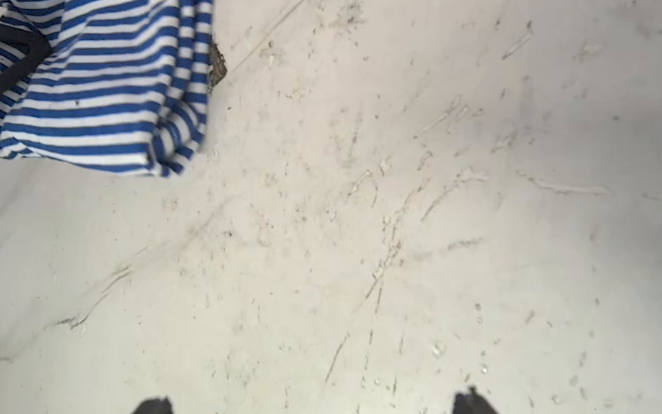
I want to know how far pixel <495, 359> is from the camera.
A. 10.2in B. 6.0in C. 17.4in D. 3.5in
B
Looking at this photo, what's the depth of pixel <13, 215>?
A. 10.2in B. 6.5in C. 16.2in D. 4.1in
C
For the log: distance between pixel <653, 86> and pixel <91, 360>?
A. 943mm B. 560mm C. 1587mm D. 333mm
D
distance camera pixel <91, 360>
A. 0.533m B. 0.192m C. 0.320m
C
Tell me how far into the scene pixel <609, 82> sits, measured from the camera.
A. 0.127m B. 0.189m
A
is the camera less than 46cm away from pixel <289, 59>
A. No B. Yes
B
